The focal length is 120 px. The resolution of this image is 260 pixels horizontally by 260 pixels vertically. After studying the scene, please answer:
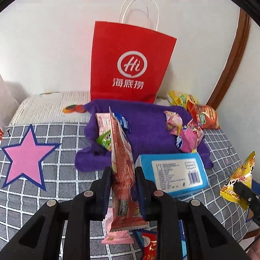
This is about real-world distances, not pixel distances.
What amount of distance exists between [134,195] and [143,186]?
0.020 metres

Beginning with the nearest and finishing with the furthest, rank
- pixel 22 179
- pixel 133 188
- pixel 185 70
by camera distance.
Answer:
pixel 133 188 < pixel 22 179 < pixel 185 70

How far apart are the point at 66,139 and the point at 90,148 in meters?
0.095

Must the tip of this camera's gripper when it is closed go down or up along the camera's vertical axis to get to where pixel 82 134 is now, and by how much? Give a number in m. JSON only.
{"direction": "up", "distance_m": 0.035}

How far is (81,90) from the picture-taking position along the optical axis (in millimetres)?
442

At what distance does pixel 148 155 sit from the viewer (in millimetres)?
228

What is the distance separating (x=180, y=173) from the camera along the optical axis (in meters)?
0.212

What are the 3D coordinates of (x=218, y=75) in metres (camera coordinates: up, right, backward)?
(0.325, 0.516, -0.524)

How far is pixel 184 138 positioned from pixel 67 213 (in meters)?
0.297

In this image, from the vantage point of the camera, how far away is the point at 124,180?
3.85 inches

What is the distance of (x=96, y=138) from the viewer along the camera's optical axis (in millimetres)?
269

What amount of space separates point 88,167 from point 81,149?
58 millimetres

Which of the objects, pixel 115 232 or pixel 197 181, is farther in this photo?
pixel 197 181

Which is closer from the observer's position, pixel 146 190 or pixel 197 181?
pixel 146 190

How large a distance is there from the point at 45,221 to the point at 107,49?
0.339m

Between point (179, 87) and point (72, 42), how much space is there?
50.0 cm

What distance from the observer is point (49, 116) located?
314mm

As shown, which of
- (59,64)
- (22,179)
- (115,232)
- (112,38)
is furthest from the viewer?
(59,64)

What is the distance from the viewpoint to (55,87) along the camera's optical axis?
0.397m

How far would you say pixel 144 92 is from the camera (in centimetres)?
38.9

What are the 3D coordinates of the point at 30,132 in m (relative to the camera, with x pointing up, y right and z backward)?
(-0.001, -0.270, -0.252)

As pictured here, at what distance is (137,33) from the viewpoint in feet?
0.793

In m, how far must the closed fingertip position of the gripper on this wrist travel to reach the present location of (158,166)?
0.107

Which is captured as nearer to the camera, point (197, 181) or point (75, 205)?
point (75, 205)

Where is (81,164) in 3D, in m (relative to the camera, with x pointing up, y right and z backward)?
(-0.068, -0.096, -0.223)

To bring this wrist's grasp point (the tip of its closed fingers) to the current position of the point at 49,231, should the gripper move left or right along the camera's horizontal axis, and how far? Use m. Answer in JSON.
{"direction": "left", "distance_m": 0.031}

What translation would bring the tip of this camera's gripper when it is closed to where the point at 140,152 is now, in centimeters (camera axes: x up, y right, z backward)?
(-1.1, 3.4, -16.7)
